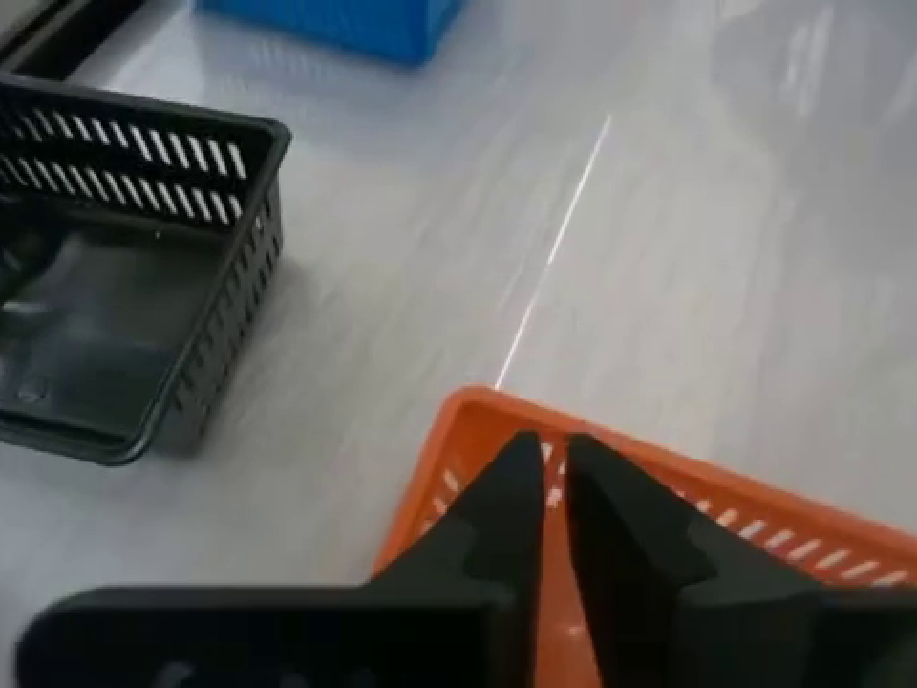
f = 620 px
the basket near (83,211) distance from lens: 11.3 inches
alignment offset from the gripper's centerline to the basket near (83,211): left: 8.1 inches, then up: 0.8 inches
